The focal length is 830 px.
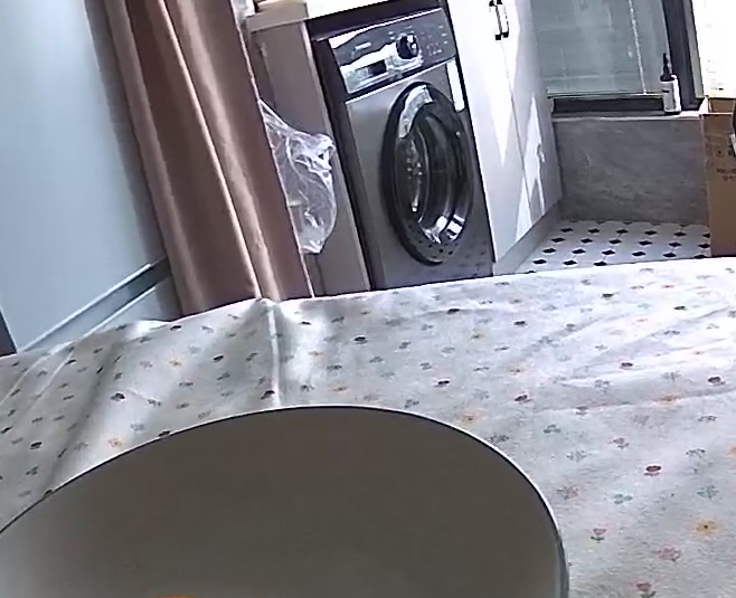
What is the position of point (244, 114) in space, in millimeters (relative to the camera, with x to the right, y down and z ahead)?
(-194, -303, 1322)

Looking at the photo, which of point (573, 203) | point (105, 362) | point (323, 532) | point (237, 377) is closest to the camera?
point (323, 532)

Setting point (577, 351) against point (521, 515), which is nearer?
point (521, 515)

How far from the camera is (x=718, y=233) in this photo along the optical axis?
7.549 feet

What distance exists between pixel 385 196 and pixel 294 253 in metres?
0.442

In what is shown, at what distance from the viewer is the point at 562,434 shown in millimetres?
335

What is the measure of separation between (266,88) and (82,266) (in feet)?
2.022

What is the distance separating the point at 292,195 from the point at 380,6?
59.2 cm

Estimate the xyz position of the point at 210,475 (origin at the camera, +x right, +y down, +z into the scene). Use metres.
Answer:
(-0.060, 0.066, 0.307)

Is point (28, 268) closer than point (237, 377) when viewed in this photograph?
No

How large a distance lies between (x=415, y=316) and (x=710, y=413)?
0.193m

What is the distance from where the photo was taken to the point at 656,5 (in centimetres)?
254.0

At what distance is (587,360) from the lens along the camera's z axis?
391 mm

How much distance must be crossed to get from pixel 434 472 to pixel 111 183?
3.336 feet

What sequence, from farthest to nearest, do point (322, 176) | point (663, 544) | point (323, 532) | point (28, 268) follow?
point (322, 176), point (28, 268), point (323, 532), point (663, 544)

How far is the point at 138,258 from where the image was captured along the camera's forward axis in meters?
1.223

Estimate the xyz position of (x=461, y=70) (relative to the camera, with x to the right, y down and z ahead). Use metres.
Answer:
(0.244, -0.602, 2.120)

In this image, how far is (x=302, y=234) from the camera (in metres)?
1.537

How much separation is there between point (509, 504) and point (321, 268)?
4.536 feet

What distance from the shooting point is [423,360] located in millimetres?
426

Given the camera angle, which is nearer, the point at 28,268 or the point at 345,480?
the point at 345,480

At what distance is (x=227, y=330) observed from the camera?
0.513m

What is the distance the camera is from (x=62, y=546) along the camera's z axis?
11.13 inches
